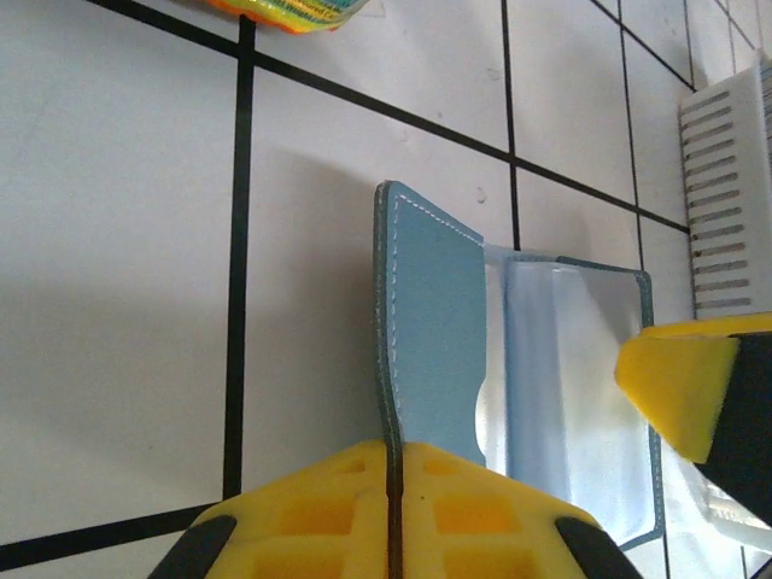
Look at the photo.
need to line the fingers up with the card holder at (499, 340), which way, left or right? Right
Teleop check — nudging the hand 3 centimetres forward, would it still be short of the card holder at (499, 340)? Yes
